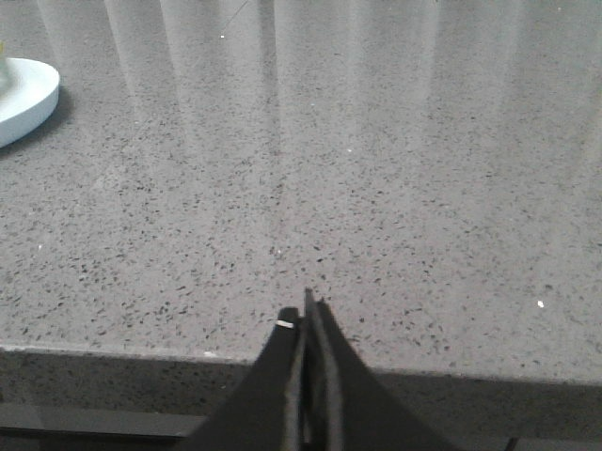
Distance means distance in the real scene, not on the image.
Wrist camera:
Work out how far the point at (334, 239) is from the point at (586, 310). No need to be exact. A straight line from the point at (334, 239) to the point at (586, 310) would be 11 cm long.
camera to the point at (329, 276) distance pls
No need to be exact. Along the camera's viewing axis, the point at (329, 276) is 20 cm out.
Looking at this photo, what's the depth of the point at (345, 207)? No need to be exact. Looking through the camera, the point at (345, 207) is about 24 cm away.
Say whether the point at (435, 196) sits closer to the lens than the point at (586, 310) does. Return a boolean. False
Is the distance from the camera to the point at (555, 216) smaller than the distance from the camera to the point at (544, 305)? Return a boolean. False
